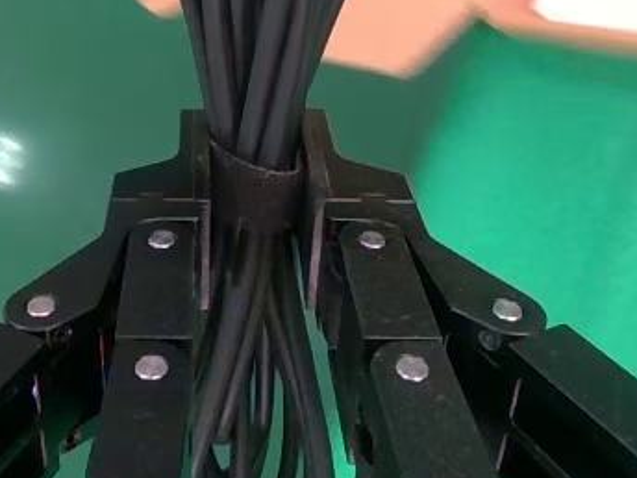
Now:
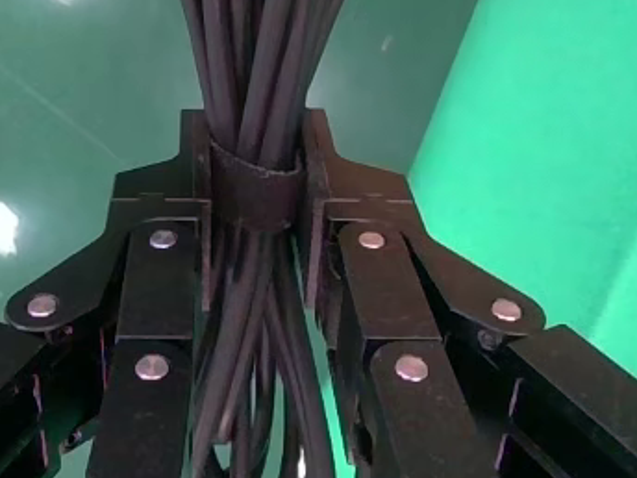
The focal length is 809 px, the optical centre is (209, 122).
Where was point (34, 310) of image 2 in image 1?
on the gripper
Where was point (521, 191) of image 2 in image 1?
hidden
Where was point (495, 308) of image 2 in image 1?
on the gripper
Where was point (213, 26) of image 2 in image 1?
on the gripper
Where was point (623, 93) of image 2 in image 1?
hidden
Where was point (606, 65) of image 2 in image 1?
hidden
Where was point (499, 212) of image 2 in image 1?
hidden
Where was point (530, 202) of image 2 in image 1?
hidden
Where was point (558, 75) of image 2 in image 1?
hidden
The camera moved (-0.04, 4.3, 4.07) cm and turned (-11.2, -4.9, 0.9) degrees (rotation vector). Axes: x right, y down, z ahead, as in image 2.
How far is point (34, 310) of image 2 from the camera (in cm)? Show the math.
Same point in image 1: it moves with the camera, so can't triangulate
Depth by eye ≈ 10.8 cm
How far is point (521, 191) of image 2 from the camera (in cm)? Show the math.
Same point in image 1: hidden, so can't triangulate
Depth by eye ≈ 40.0 cm
